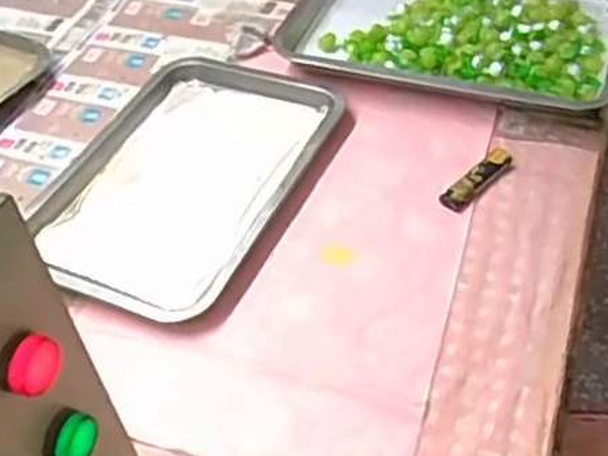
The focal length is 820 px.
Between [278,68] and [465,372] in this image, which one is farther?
[278,68]

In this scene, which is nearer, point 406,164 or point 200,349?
point 200,349

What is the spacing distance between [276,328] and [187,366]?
75 millimetres

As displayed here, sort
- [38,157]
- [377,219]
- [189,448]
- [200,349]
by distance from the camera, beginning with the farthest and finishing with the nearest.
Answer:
[38,157] > [377,219] > [200,349] > [189,448]

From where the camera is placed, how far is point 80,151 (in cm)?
81.0

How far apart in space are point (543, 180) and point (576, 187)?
0.094 feet

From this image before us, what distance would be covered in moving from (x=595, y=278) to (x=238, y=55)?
89.6 cm

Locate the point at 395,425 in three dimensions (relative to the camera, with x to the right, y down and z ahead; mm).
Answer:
(63, 136, 567)

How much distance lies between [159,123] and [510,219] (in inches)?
14.18

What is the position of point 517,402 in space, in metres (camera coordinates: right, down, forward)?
(0.150, 0.122, 0.573)

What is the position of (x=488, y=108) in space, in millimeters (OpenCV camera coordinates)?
(178, -115, 783)

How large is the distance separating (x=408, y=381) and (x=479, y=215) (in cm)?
17.4

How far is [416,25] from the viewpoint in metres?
0.852

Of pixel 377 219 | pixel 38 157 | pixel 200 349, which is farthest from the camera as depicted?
pixel 38 157

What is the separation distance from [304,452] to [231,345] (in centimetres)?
11.0

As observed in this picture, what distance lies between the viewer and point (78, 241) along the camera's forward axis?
718 mm

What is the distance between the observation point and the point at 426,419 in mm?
568

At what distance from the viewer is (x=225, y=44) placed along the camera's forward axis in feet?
2.929

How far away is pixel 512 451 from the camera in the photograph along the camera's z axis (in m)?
0.548

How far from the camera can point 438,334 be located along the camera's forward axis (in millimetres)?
618

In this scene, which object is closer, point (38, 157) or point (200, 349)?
point (200, 349)

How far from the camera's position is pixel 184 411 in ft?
1.935

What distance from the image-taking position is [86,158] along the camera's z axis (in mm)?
803
